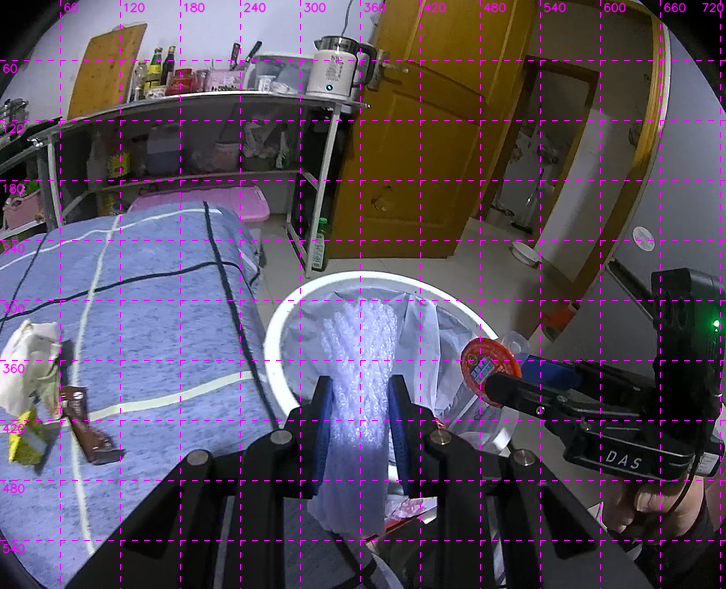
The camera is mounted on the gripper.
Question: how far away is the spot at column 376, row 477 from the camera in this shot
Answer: approximately 9.8 centimetres

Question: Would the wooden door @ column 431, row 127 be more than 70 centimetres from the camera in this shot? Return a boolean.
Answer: true

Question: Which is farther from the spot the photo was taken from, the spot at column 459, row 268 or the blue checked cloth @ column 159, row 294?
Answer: the spot at column 459, row 268

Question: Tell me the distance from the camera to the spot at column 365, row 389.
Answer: approximately 11.1 centimetres

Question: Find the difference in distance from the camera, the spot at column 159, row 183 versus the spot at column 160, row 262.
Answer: approximately 57.7 centimetres

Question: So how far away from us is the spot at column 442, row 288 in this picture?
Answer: approximately 127.5 centimetres

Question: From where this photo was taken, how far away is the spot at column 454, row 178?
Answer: approximately 119.7 centimetres

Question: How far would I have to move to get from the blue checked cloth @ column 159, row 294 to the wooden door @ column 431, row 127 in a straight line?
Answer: approximately 116.2 centimetres

